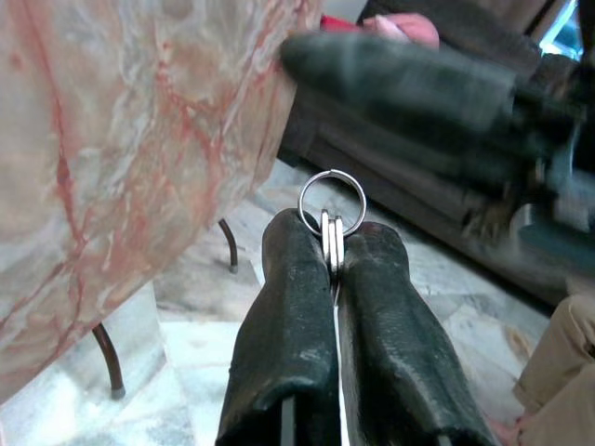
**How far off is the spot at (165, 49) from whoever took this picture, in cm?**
46.0 centimeters

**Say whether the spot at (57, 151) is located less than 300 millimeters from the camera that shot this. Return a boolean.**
False

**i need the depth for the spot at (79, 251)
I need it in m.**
0.489 meters

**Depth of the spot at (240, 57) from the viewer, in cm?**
64.7 centimeters

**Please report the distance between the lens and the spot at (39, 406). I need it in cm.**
70.9 centimeters

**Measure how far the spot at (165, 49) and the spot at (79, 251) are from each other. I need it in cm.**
28.3 centimeters

